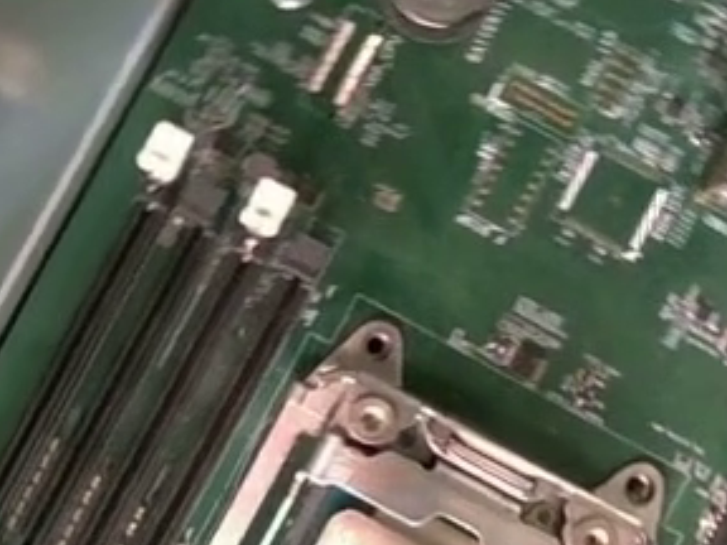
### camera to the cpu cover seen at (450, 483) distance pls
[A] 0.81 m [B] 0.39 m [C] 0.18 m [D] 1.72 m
[C]

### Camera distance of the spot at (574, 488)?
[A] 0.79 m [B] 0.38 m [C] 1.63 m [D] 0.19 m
[D]

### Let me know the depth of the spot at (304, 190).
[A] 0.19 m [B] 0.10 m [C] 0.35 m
[A]

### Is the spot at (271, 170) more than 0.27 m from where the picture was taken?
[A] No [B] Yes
[A]

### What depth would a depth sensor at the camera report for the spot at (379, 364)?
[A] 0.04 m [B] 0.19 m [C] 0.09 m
[B]

